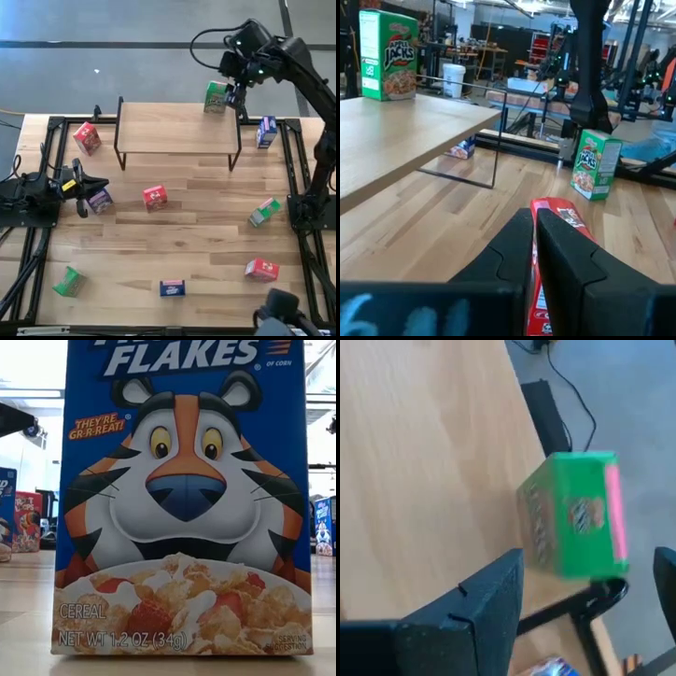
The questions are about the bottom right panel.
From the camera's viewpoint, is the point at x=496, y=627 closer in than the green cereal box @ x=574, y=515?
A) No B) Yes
B
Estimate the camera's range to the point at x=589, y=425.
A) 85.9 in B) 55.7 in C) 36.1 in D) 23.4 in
B
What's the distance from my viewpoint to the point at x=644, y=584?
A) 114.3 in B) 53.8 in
B
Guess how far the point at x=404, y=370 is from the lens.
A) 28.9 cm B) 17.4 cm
A
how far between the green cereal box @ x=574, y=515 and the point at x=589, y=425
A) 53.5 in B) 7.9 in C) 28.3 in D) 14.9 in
A
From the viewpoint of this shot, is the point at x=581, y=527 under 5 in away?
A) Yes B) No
B
